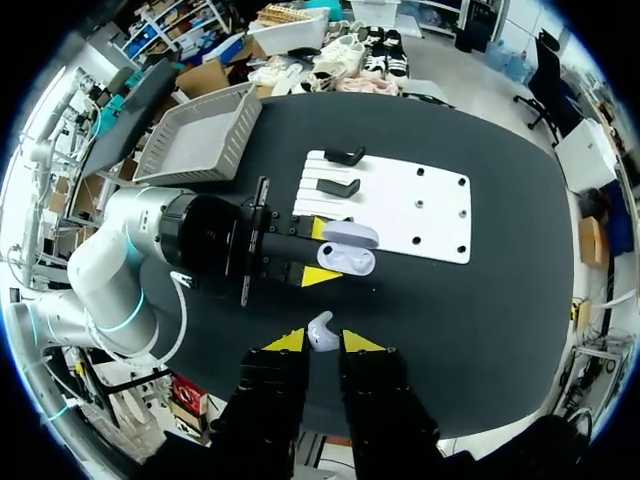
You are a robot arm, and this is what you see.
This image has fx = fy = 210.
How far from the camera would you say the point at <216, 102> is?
39.2 cm

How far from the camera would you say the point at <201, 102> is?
38.5 cm

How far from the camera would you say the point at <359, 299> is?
31.2 cm

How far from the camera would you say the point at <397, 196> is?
31.7 cm

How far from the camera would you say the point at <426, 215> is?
30.5 cm

